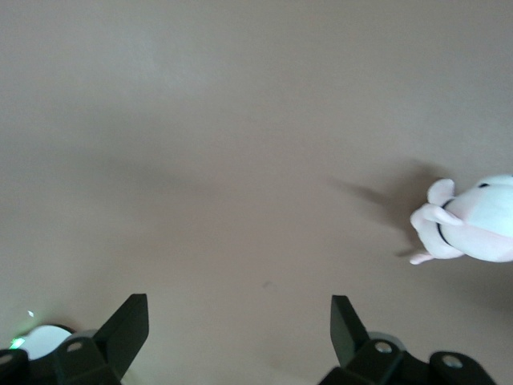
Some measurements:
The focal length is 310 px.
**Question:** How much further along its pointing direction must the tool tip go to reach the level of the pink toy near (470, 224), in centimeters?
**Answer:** 19.9

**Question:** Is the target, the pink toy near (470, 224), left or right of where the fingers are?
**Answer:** right

